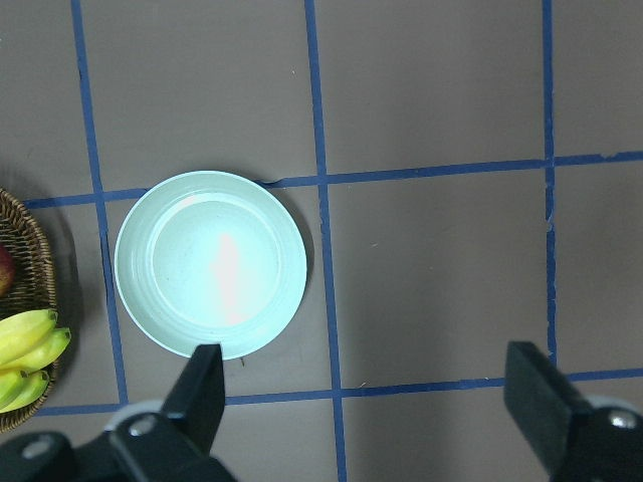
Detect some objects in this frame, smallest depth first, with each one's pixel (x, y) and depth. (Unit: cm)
1. yellow banana: [20, 332]; 42.0 cm
2. yellow banana: [12, 383]; 43.4 cm
3. yellow banana: [57, 340]; 44.8 cm
4. yellow banana: [36, 383]; 45.5 cm
5. red apple: [7, 266]; 47.4 cm
6. brown wicker basket: [33, 287]; 49.9 cm
7. light green plate: [202, 257]; 49.9 cm

